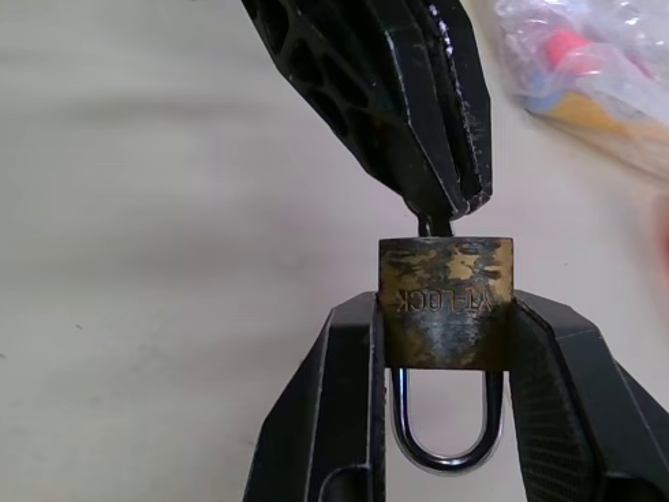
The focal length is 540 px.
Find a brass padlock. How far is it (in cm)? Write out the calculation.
Pixel: (448, 304)
Edges: (381, 304), (512, 304)
Apparent size = 512 - 381 = 131 px
True size ≈ 2.3 cm
Depth = focal length * true size / apparent size = 540 * 2.3 / 131 = 9.5 cm
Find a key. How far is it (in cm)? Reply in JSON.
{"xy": [436, 225], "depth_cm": 10.9}
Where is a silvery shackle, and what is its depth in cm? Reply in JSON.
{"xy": [449, 461], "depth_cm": 10.4}
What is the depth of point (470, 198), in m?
0.105
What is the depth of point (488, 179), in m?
0.105
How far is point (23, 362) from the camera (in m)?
0.162
